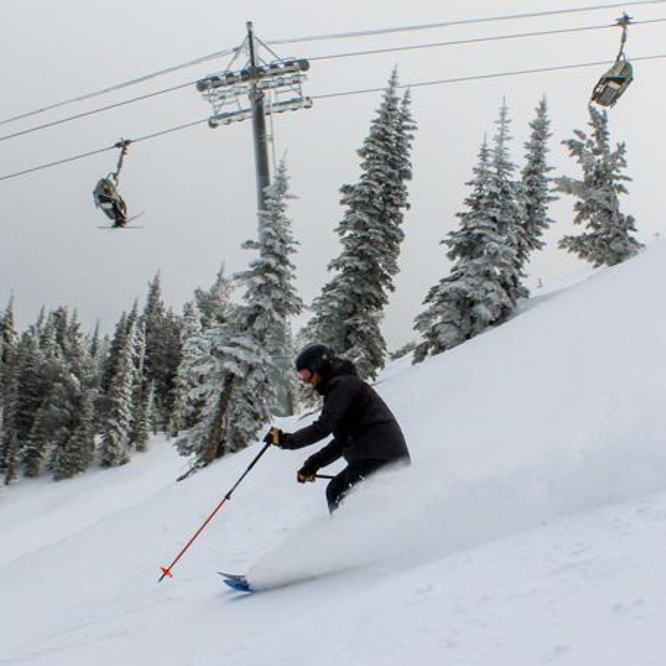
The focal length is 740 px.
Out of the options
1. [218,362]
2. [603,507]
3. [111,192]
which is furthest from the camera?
[218,362]

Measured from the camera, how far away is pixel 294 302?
29354mm

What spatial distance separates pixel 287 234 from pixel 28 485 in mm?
49365

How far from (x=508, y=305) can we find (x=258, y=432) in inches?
459

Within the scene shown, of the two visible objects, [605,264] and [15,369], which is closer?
[605,264]

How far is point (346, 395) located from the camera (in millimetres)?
7225

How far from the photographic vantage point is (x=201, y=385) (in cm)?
2985

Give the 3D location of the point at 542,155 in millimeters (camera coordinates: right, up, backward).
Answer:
(10863, 9177, -37833)

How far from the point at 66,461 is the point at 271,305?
146 ft

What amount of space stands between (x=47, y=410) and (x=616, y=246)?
54.8 metres

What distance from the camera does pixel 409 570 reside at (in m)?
6.17

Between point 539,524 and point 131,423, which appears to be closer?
point 539,524

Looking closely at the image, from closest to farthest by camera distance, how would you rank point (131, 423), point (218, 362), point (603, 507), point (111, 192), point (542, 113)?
point (603, 507) < point (111, 192) < point (218, 362) < point (542, 113) < point (131, 423)

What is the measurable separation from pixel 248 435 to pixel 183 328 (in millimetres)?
50598

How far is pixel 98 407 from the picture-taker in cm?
6907

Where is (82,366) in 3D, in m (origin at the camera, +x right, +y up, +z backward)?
(-26.75, -3.62, -80.81)

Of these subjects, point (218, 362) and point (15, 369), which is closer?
point (218, 362)

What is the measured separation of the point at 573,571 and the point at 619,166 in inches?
1212

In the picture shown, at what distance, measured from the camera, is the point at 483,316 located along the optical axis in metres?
30.3

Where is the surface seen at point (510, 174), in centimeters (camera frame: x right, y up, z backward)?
(763, 680, -3145)

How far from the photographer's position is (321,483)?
458 inches

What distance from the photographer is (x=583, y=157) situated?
3278 cm

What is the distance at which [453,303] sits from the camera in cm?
3126
